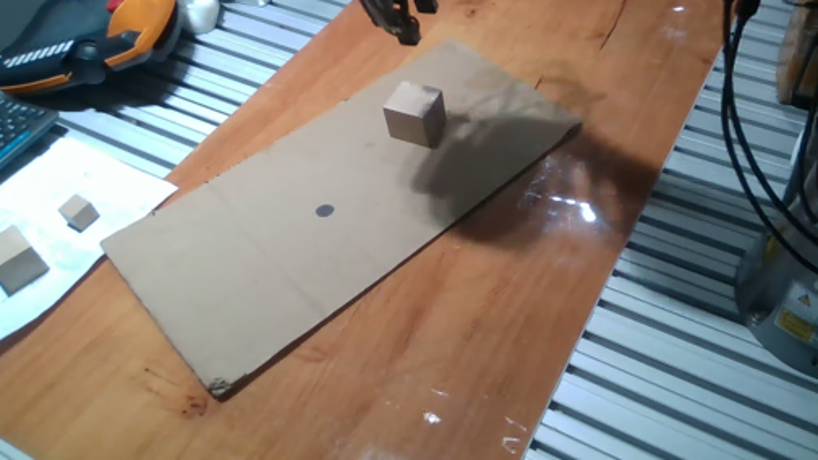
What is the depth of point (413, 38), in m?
0.822
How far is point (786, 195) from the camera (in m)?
0.727
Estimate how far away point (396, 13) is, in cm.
77.9
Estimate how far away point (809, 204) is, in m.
0.692
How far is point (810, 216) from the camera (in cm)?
68.9
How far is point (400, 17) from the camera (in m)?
0.792
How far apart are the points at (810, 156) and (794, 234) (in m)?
0.075
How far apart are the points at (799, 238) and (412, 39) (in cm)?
45.2
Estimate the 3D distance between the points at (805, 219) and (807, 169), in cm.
4.9
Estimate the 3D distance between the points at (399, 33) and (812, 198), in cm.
45.5
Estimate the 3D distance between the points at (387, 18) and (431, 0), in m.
0.101
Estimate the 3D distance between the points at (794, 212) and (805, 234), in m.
0.024
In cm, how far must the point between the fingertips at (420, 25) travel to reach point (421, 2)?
3.1
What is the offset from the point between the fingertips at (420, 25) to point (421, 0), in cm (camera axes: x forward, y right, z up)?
0.9, 0.1, 3.0
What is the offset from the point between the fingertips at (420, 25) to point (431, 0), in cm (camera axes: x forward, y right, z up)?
0.4, 1.3, 2.9
